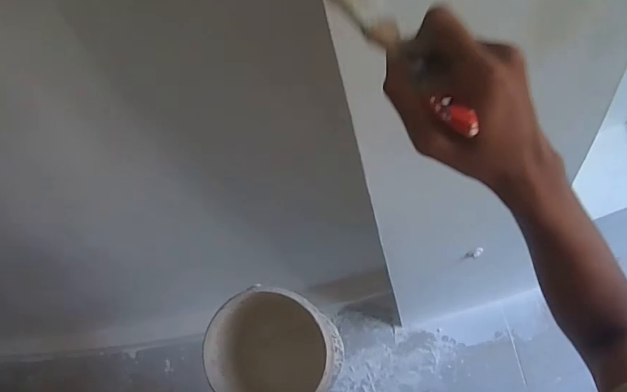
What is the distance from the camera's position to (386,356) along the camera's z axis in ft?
4.978

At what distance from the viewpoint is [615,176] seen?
3.405 ft

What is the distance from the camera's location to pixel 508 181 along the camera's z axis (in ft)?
0.800

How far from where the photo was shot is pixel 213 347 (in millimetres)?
612

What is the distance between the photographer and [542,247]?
283mm

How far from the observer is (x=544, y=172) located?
9.76 inches

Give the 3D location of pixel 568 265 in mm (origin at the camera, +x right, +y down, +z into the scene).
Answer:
(183, 56, 280)

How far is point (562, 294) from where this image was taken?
1.013ft

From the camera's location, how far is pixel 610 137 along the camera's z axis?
1.111 metres

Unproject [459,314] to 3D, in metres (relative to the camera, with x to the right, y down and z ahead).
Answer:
(0.526, 0.453, 1.532)

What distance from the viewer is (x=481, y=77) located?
202 mm
